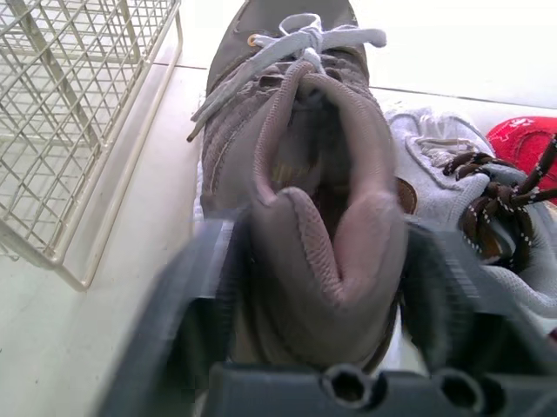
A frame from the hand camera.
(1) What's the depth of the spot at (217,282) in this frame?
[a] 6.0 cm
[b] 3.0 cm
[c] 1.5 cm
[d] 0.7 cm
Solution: a
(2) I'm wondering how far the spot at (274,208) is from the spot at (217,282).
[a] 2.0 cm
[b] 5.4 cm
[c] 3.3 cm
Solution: a
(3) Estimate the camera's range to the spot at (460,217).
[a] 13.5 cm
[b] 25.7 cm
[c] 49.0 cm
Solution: a
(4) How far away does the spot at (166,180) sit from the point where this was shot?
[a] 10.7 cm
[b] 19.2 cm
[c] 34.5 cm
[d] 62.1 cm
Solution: b
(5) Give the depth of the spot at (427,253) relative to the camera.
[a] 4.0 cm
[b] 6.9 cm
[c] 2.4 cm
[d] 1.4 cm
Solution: b
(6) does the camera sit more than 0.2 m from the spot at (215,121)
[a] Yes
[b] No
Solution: b
